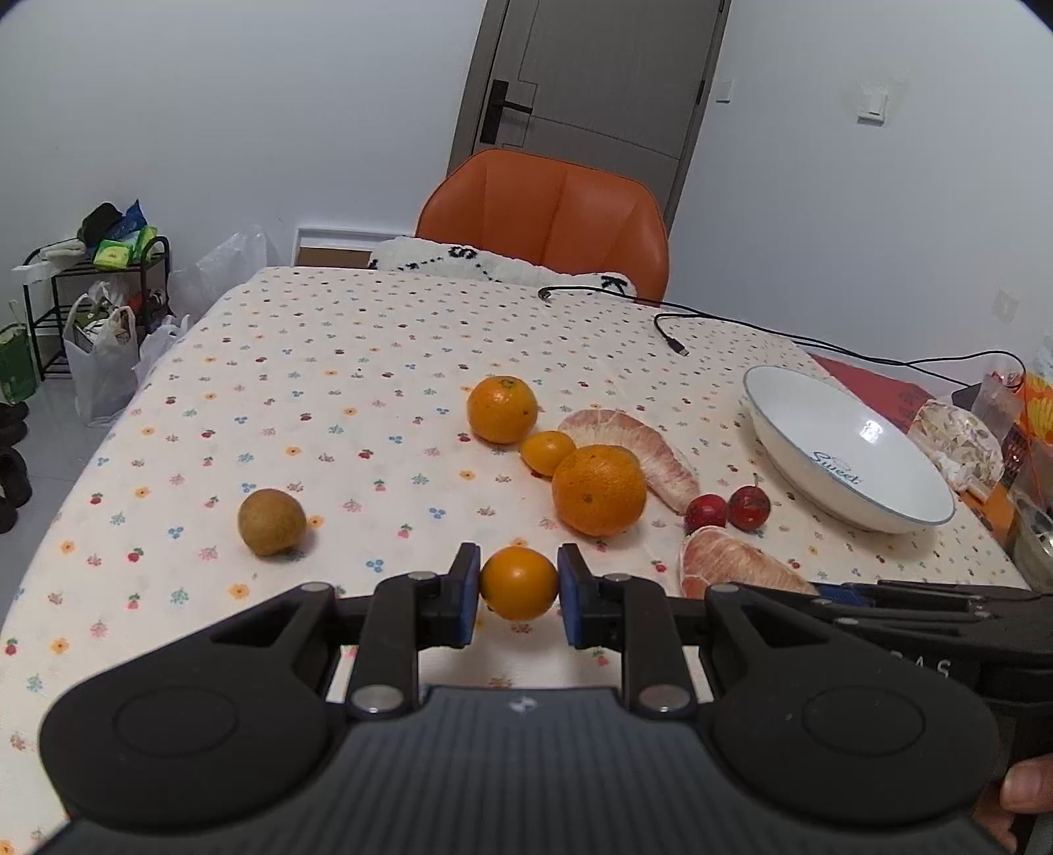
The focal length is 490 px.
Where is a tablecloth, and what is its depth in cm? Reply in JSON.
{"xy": [316, 394], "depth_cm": 27.5}
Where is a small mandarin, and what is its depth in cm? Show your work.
Position in the image: (517, 581)
Edges: (502, 618), (535, 551)
Size in the image = √((535 - 502)² + (618 - 551)²) = 75 px
Physical size ≈ 2.2 cm
Distance = focal length × physical size / size in the image = 490 × 2.2 / 75 = 14.4 cm
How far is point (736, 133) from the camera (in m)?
1.34
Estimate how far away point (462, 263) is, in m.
0.80
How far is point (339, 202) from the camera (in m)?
1.46
